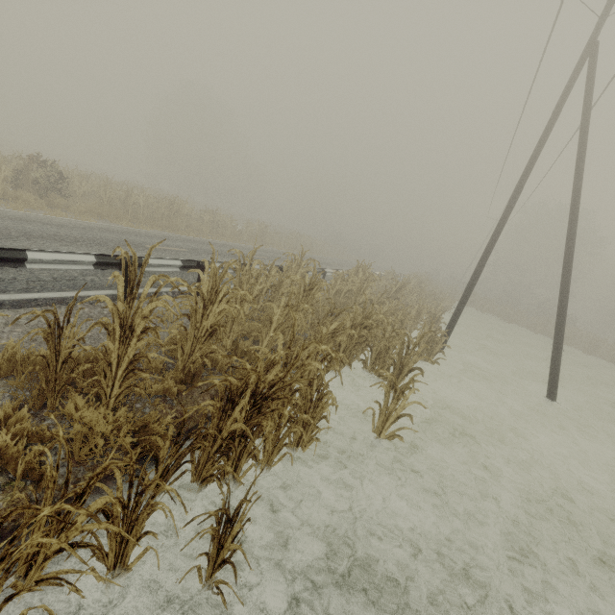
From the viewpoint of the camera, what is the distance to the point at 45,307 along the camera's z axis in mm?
5145

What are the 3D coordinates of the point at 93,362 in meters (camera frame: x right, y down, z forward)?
(-2.34, 0.60, 3.36)

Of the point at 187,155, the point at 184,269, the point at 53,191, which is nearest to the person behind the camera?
the point at 184,269

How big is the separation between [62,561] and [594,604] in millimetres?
5960

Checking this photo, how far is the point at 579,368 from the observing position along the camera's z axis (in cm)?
2220

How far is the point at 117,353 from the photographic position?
3326 millimetres

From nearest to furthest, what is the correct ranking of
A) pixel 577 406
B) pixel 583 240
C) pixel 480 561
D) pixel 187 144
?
pixel 480 561
pixel 577 406
pixel 583 240
pixel 187 144

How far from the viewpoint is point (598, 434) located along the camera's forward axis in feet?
32.4

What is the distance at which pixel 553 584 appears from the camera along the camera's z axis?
393cm

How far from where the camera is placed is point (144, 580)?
2578 millimetres

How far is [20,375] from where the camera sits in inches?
140

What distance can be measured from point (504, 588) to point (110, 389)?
5.16 m

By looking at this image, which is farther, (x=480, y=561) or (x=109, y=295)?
(x=109, y=295)

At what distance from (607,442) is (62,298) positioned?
14862mm

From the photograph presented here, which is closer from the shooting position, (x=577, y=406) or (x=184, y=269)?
(x=184, y=269)

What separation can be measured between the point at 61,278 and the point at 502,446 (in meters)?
10.1

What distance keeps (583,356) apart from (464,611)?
106 ft

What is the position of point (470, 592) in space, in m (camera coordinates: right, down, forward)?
(1.83, 3.21, 3.46)

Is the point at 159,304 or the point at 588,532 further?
the point at 588,532

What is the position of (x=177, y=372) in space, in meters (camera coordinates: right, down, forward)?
(-1.78, 0.89, 4.21)

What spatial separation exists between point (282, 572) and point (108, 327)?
305 centimetres
